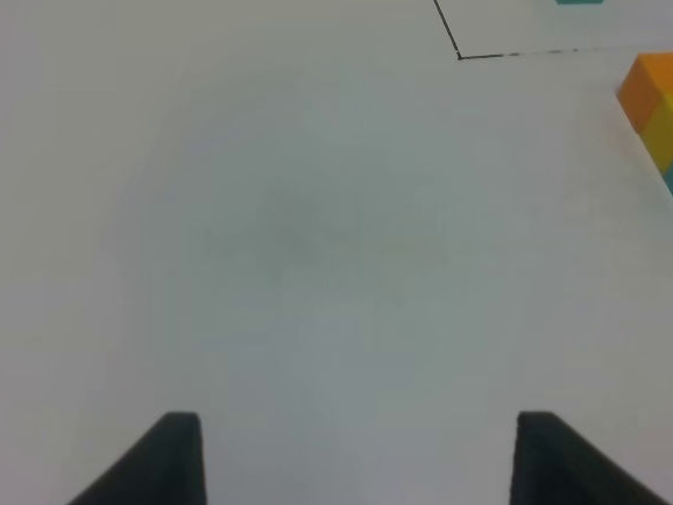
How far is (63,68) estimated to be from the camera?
0.503 meters

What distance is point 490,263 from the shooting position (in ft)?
1.398

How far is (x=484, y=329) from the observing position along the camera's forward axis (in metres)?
0.400

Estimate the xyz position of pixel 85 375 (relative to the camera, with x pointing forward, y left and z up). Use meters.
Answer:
(0.371, 0.131, -0.064)

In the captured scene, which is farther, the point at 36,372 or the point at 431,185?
the point at 431,185

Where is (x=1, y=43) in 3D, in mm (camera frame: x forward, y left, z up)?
(515, 240, 150)

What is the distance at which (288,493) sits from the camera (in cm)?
34.2

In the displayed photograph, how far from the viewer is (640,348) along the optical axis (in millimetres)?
399

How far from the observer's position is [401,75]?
20.38 inches

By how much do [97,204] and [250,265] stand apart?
105mm

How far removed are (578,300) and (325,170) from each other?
0.176 metres

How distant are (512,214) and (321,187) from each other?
12.2 centimetres

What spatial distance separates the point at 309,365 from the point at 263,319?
0.125 feet

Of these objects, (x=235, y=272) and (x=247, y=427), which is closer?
(x=247, y=427)

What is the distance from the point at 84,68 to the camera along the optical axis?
1.653 ft

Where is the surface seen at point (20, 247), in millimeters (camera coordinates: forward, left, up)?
(415, 183, 3)

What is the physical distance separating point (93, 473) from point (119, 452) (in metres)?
0.015

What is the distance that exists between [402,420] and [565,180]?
0.669 feet

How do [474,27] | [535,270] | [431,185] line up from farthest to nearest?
[474,27] > [431,185] > [535,270]

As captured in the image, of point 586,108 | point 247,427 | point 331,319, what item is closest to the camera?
point 247,427

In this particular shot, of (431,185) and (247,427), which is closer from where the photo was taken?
(247,427)

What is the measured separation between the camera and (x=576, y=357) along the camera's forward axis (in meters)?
0.393

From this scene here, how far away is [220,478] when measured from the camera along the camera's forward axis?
344 mm
